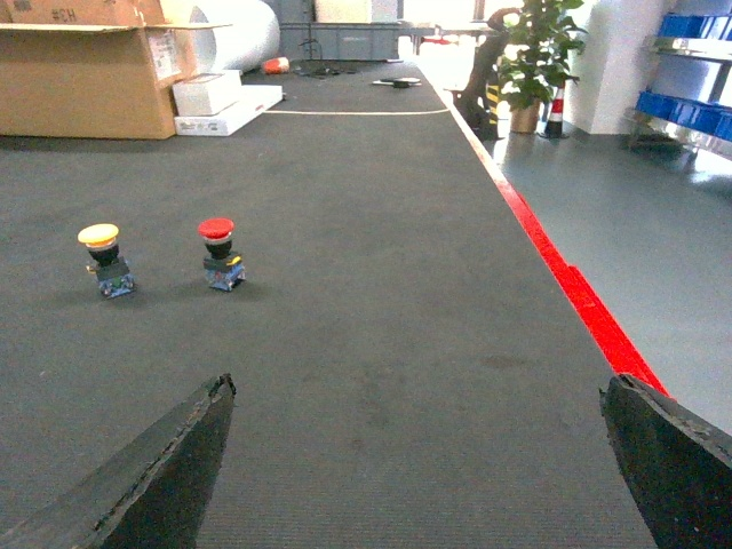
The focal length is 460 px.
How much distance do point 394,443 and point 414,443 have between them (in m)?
0.02

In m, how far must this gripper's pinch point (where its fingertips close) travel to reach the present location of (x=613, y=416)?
0.04

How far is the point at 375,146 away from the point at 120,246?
64.4 cm

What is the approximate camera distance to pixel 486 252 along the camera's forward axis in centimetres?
64.4

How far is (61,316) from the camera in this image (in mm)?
490

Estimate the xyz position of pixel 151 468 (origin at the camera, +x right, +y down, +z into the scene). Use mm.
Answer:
(-34, 28, 70)

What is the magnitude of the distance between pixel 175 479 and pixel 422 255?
567 millimetres

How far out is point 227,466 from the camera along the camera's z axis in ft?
1.10

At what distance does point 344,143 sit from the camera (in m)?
1.12

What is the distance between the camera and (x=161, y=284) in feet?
1.80

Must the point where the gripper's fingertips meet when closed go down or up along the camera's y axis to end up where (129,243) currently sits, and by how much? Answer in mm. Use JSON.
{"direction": "up", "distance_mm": 82}

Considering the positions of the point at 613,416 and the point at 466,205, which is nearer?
the point at 613,416

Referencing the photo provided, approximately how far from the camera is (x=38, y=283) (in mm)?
548

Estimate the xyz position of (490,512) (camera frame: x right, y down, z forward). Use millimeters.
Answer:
(77, 154, 308)

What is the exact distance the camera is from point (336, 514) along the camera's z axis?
1.003 feet

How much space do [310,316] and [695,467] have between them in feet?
1.44

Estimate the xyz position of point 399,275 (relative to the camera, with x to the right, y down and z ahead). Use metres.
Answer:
(0.032, -0.012, 0.581)

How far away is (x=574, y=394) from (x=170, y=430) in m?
0.39

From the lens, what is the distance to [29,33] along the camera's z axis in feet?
3.34

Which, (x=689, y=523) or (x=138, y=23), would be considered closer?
(x=689, y=523)

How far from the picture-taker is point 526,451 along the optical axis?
1.145 ft

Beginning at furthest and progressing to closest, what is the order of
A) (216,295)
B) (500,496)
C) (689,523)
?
(216,295) → (500,496) → (689,523)

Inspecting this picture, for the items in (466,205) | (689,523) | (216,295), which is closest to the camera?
(689,523)

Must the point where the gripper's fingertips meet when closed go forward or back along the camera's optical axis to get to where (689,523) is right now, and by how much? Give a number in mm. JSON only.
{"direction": "back", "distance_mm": 24}

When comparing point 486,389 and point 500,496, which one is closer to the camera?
point 500,496

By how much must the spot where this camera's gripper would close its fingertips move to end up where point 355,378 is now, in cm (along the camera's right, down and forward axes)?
(-2.7, 6.1, 31.3)

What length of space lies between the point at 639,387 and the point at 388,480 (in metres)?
0.26
